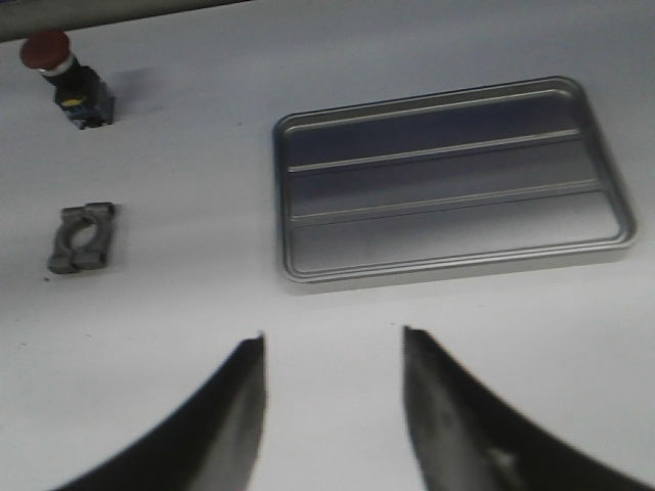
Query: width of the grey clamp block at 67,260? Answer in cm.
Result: 4.3 cm
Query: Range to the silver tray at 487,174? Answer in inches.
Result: 14.4 in
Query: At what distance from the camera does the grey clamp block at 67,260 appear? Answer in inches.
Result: 14.5 in
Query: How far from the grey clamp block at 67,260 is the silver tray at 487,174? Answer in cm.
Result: 31.1 cm
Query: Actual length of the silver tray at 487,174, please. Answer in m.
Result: 0.233 m
